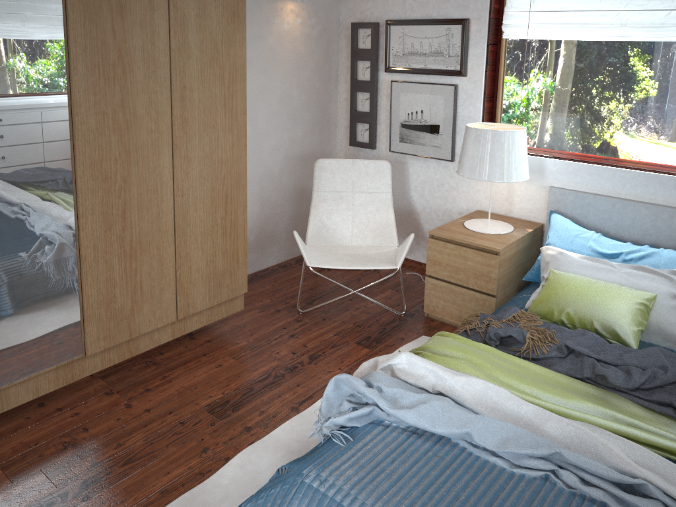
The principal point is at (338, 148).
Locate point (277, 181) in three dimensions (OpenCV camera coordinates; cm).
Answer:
(-42, 22, 397)

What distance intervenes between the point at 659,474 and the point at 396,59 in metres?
2.83

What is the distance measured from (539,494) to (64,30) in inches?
86.5

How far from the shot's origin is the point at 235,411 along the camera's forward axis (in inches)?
95.3

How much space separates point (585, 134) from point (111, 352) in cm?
276

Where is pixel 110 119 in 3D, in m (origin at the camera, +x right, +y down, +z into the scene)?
(-0.92, -0.12, 2.34)

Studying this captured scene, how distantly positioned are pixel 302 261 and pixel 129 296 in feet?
5.78

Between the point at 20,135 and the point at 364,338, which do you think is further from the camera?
the point at 364,338

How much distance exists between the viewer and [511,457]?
5.62ft

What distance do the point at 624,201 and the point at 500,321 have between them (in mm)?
1116

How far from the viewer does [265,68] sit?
3.75 meters

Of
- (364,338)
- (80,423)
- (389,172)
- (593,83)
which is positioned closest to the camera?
(80,423)

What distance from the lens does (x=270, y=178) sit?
3921mm

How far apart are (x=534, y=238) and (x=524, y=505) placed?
6.32 feet

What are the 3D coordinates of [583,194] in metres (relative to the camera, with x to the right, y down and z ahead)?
(1.38, 0.26, 3.24)

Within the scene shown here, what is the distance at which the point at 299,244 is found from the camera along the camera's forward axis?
3232mm

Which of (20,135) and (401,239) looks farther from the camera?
(401,239)

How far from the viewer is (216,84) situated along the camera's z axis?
2727 mm

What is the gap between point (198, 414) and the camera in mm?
2393

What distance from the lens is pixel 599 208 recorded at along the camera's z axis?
3.19 meters

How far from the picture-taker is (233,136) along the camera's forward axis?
2.85 m

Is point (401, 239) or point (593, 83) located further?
point (401, 239)

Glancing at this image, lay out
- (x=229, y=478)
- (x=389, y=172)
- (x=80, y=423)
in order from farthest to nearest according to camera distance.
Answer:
(x=389, y=172) → (x=80, y=423) → (x=229, y=478)
